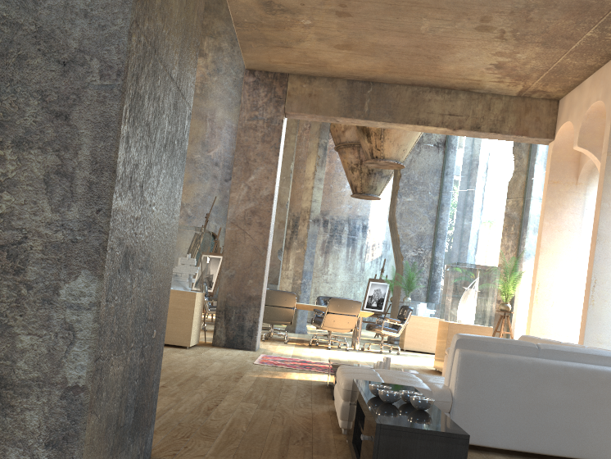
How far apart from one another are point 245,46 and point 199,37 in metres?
6.00

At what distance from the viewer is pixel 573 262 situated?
9.94 meters

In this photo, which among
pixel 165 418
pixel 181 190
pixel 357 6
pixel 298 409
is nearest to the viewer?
pixel 181 190

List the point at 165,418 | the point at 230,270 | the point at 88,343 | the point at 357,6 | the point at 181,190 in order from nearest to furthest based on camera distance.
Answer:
the point at 88,343
the point at 181,190
the point at 165,418
the point at 357,6
the point at 230,270

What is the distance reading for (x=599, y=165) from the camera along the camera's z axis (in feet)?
30.0

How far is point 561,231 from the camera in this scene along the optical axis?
9.98 m

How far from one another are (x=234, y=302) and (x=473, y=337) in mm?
5622

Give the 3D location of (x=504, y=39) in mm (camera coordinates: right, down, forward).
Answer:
(2144, -2030, 8171)

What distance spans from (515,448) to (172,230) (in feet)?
8.61

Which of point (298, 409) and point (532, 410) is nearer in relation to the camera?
point (532, 410)

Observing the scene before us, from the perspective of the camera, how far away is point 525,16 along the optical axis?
7.53 metres

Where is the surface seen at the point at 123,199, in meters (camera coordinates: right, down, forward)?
(-0.60, -0.10, 2.37)

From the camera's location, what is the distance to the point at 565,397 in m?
4.45

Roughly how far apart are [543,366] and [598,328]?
3.87 m

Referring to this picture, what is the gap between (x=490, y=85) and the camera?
9770 millimetres

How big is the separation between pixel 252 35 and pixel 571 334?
66.0 ft

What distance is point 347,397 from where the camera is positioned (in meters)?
4.45

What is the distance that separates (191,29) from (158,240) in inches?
37.2

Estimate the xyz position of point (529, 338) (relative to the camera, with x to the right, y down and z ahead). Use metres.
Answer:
(2.09, 1.02, 6.80)

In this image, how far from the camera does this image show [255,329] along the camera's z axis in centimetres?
982

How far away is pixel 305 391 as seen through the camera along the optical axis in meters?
6.29

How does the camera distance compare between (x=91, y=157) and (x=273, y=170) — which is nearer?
(x=91, y=157)
